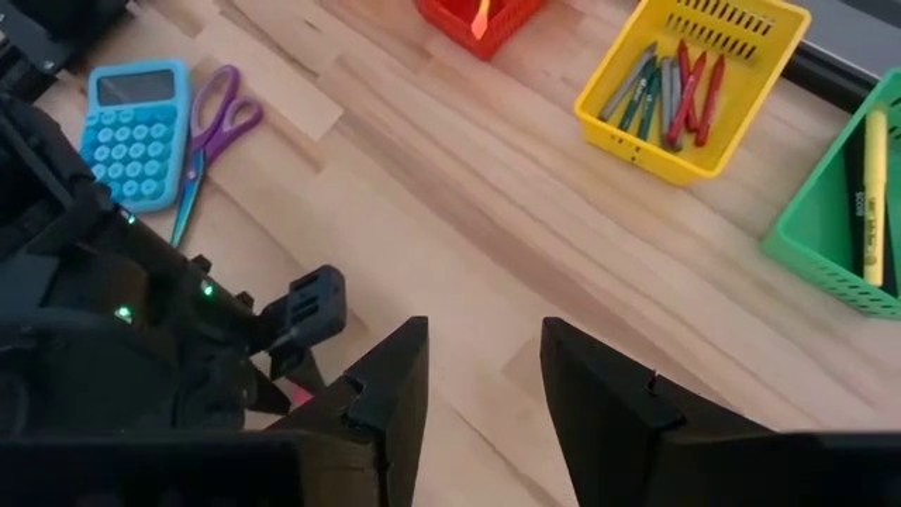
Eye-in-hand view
**If I crop the image to keep only what lies right of the gripper, will the yellow pen at (877,120) still be in the crop?**
yes

**If a rail moved the gripper sideways until it reached the yellow pen at (877,120), would it carry the gripper right or left in the camera image?**
right

**A hand reaching in from which edge of the photo is more likely to knock the green slotted plastic bin at (821,237), left or right?**
right

